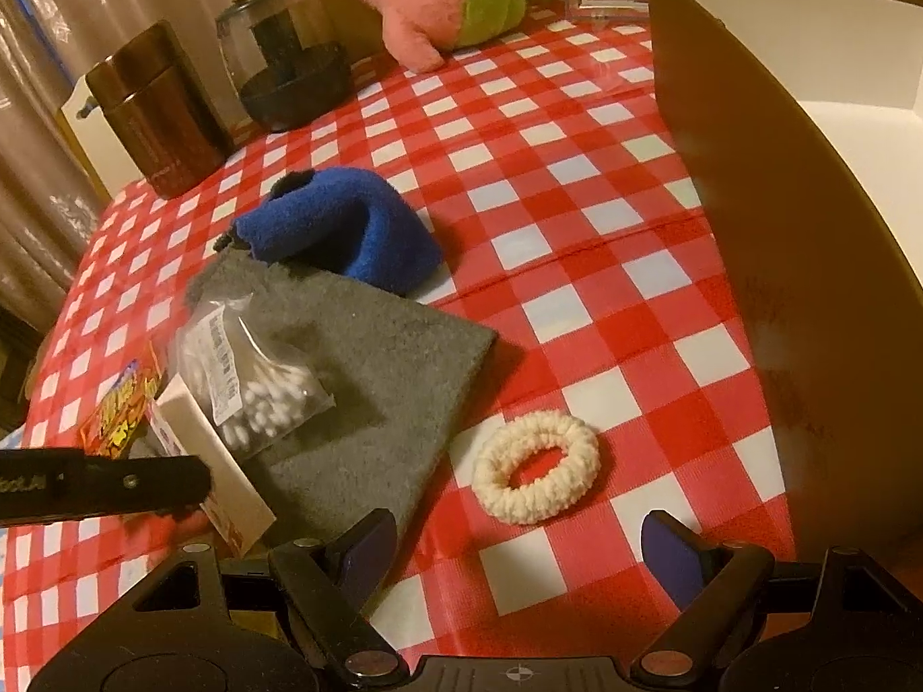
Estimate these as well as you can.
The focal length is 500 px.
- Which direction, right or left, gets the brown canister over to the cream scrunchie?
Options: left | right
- right
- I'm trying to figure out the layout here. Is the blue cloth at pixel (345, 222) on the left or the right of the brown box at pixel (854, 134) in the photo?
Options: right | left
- left
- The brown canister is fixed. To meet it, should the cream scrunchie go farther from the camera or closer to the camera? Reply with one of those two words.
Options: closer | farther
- farther
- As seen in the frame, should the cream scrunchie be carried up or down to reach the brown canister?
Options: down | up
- up
